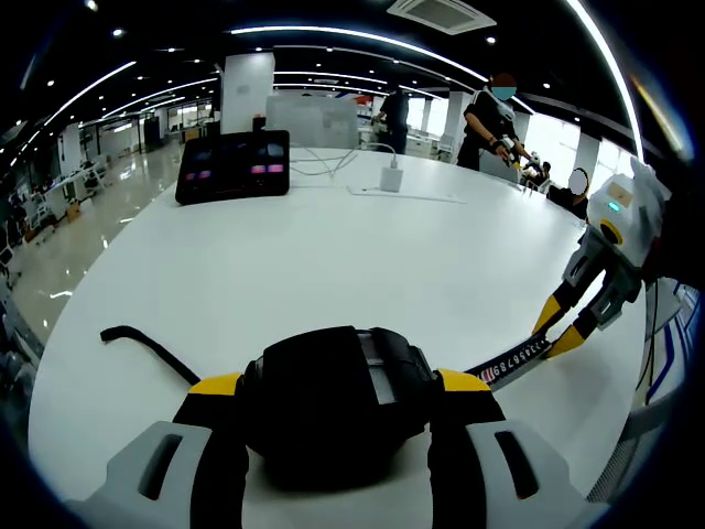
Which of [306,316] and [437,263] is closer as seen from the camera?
[306,316]

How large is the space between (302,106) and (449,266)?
1.01m

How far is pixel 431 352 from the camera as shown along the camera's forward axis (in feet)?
0.59

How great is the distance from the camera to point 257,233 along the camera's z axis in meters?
0.30

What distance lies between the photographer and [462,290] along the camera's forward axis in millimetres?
247

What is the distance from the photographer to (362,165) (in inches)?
27.00

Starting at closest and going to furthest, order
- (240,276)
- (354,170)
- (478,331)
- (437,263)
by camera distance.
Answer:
(478,331)
(240,276)
(437,263)
(354,170)

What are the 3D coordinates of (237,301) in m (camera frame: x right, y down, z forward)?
(-0.101, 0.031, 0.198)

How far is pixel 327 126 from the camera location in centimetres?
94.0

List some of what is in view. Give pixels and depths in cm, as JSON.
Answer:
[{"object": "case", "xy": [331, 413], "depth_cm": 6.3}]

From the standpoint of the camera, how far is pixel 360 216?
368mm

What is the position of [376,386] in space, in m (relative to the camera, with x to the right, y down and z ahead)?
(0.010, 0.039, 0.069)

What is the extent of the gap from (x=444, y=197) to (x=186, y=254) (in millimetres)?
548

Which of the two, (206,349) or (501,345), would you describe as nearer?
(206,349)

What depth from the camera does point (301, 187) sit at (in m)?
0.46

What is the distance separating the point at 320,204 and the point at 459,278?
0.26m

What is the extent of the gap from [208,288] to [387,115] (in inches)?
111.91

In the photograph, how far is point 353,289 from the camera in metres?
0.23
